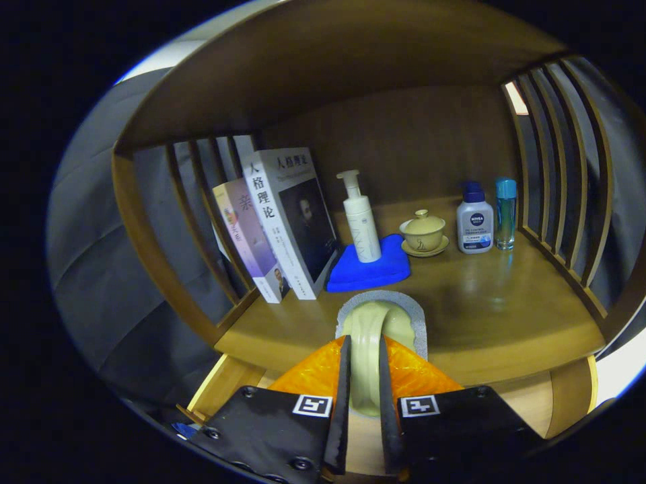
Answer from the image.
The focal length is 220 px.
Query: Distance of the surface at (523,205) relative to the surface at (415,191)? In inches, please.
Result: I'd say 8.6 in.
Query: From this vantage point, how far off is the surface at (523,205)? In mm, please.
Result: 279 mm.
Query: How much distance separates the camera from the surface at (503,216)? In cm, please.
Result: 26.1 cm from the camera.
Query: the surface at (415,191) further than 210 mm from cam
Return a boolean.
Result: True
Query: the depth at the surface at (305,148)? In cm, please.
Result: Roughly 37.7 cm from the viewpoint.
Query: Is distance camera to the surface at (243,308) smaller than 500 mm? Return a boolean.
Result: True
